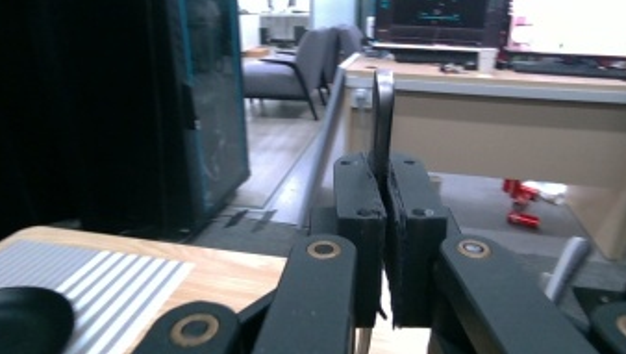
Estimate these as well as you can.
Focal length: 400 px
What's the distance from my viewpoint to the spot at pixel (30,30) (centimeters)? Roughly 136.1cm.
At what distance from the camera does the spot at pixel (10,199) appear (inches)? It's about 55.2in away.
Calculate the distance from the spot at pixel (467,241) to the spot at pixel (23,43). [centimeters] It comes to 168.0cm.
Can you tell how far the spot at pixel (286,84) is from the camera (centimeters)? About 338.7cm.
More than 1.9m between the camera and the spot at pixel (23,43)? No
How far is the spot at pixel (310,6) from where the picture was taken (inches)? Somewhere near 186.3in.
